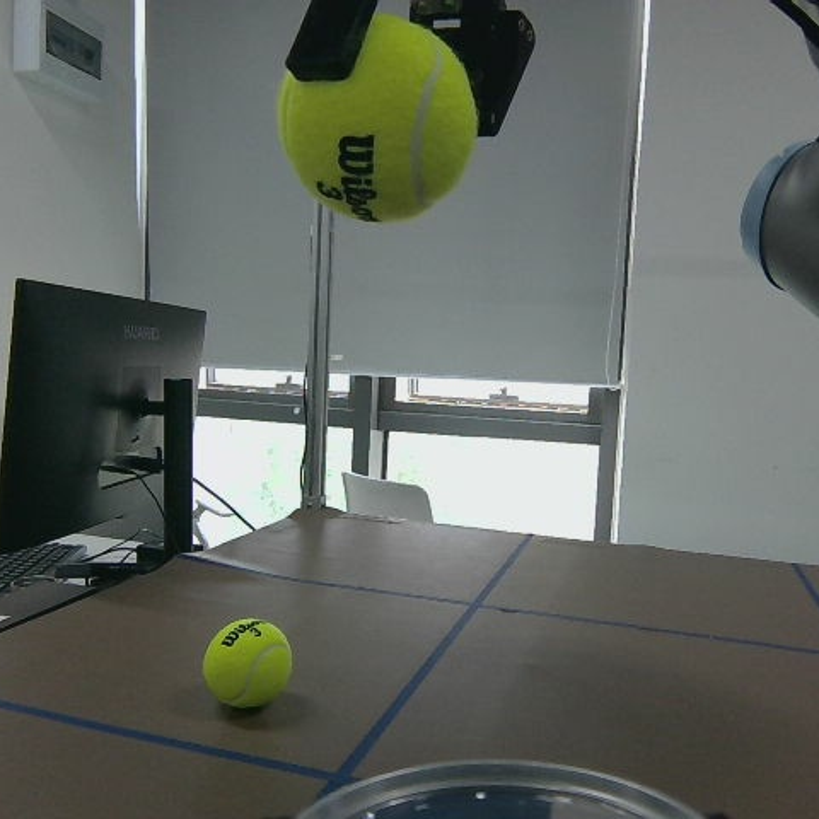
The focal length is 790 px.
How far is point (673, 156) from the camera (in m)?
2.392
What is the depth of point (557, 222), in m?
2.544
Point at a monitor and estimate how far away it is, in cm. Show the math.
Position in the image: (98, 359)
Edges: (92, 530), (108, 294)
Apparent span = √((108 - 92)² + (530 - 294)²) = 237 px
Actual span ≈ 31.9 cm
Depth = focal length × actual span / apparent span = 790 × 31.9 / 237 = 106.3 cm
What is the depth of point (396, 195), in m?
0.255
